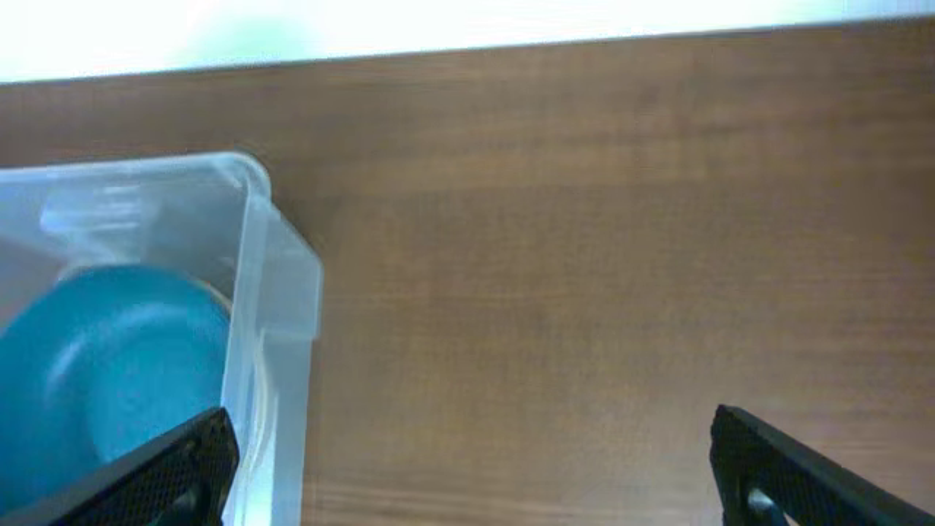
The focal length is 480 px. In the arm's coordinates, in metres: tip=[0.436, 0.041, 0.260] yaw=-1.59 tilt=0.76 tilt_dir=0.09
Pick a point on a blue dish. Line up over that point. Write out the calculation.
Blue dish: pixel (111, 349)
Spot straight below the gripper: (499, 424)
Gap right in the image ≈ -0.296 m
Gap up in the image ≈ 0.049 m
Image right, in the arm's axes = (cos(yaw), sin(yaw)) = (cos(-1.59), sin(-1.59)) = (-0.019, -1.000)
Image up, in the arm's axes = (-sin(yaw), cos(yaw)) = (1.000, -0.019)
Move = gap right × image right + gap up × image up = -0.296 × (-0.019, -1.000) + 0.049 × (1.000, -0.019) = (0.055, 0.295) m
Goal = tip + move = (0.436, 0.041) + (0.055, 0.295) = (0.491, 0.336) m
Length of the move = √(0.055² + 0.295²) = 0.300 m
Lined up before moving (within 0.02 m)? 0.300 ≥ 0.02, so no
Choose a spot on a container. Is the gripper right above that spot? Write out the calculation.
Container: pixel (180, 214)
Spot straight below the gripper: (499, 424)
Gap right in the image ≈ -0.216 m
Gap up in the image ≈ 0.135 m
Image right, in the arm's axes = (cos(yaw), sin(yaw)) = (cos(-1.59), sin(-1.59)) = (-0.019, -1.000)
Image up, in the arm's axes = (-sin(yaw), cos(yaw)) = (1.000, -0.019)
Move = gap right × image right + gap up × image up = -0.216 × (-0.019, -1.000) + 0.135 × (1.000, -0.019) = (0.139, 0.213) m
Goal = tip + move = (0.436, 0.041) + (0.139, 0.213) = (0.575, 0.254) m
Length of the move = √(0.139² + 0.213²) = 0.254 m
Lined up (within 0.02 m)? 0.254 ≥ 0.02, so no
